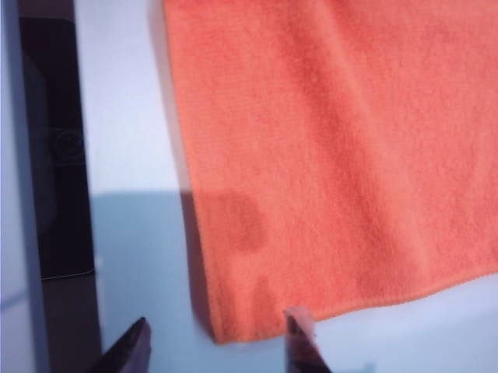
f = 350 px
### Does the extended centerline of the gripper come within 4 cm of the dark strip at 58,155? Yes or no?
No.

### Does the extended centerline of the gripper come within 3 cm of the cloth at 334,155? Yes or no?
No.

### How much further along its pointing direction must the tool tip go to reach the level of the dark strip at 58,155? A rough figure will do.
8 cm.

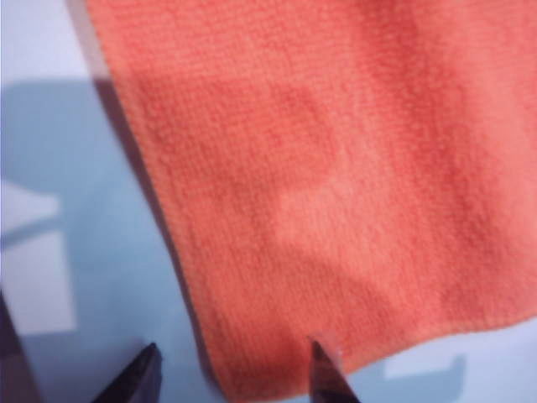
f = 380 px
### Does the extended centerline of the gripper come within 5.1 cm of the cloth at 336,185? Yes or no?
Yes.

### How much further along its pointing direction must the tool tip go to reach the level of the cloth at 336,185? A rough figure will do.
3 cm.

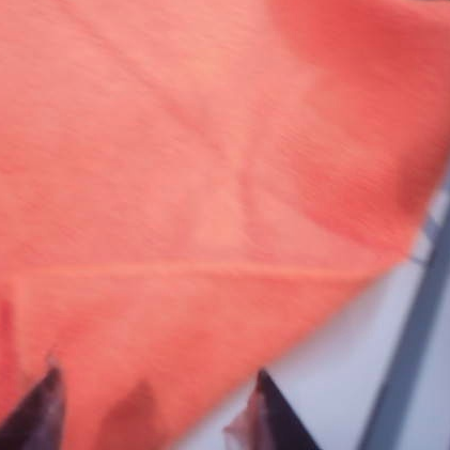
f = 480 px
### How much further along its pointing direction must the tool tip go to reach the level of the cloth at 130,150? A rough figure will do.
11 cm.

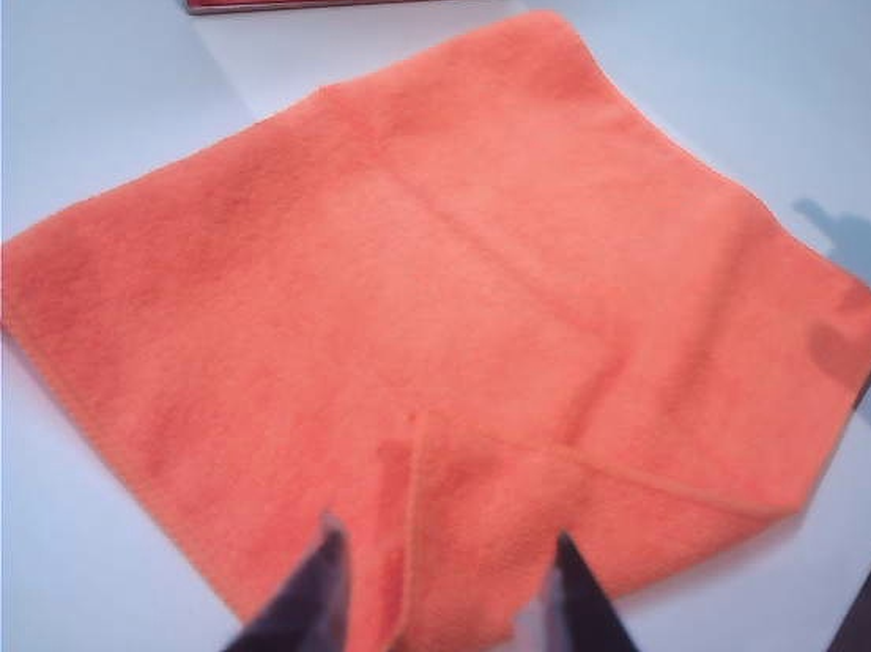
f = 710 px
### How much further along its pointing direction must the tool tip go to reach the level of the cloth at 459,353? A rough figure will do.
15 cm.

